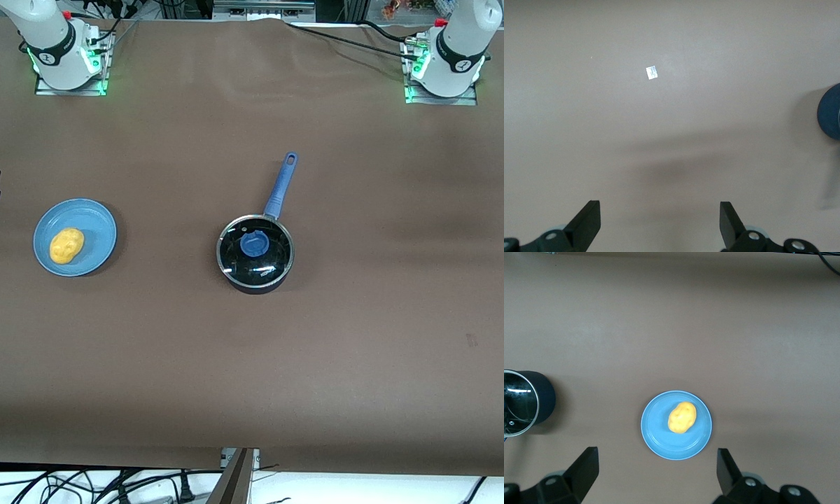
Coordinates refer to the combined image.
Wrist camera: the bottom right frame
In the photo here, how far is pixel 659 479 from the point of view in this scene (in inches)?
23.86

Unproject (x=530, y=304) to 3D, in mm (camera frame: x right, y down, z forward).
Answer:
(-412, -214, 578)

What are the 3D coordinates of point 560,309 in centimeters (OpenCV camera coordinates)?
(-32.2, -20.0, 57.7)

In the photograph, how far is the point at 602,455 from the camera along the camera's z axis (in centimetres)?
60.4

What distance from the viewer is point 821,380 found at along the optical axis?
1.901 feet

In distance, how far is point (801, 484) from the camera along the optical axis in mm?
600

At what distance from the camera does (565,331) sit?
1.907 ft

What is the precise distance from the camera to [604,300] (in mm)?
574

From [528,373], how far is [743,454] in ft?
2.104

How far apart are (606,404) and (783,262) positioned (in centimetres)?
64.0

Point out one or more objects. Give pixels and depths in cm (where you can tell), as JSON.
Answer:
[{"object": "plate", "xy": [661, 441], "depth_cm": 59.0}, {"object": "pot", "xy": [535, 399]}, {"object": "potato", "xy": [682, 417], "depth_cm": 54.1}]

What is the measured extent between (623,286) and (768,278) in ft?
1.340

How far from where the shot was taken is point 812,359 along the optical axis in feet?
1.889

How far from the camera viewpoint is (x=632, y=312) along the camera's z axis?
1.886ft

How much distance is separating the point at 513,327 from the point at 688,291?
0.516 m
